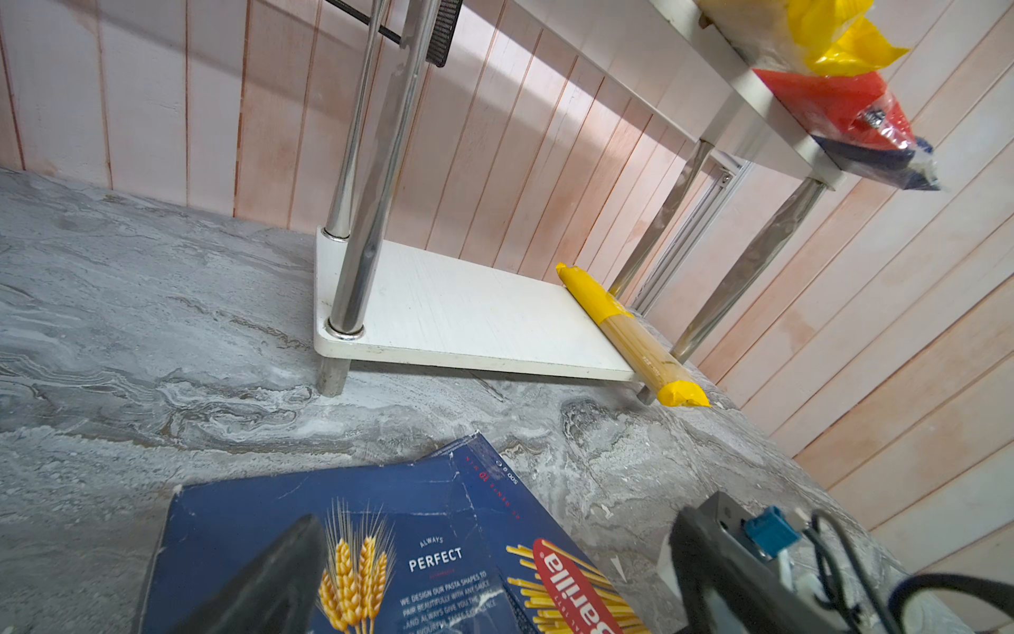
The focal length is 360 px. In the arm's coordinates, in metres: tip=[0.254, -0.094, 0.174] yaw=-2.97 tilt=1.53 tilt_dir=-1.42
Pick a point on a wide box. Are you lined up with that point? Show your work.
Wide box: at (439, 527)
Spot straight below the gripper: below the image
Error right in the image: about 0.006 m
Error up in the image: about 0.056 m
Image right, in the arm's axes = (cos(yaw), sin(yaw)) = (cos(-2.97), sin(-2.97)) = (-0.985, -0.171)
Image up, in the arm's axes = (-sin(yaw), cos(yaw)) = (0.171, -0.985)
Move = error right * image right + error up * image up = 0.006 * (-0.985, -0.171) + 0.056 * (0.171, -0.985) = (0.004, -0.056) m
New position = tip + move = (0.254, -0.094) + (0.004, -0.056) = (0.258, -0.150) m
Length of the move = sqrt(0.004^2 + (-0.056)^2) = 0.056 m
Lined up (within 0.02 m)? 0.056 >= 0.02, so no
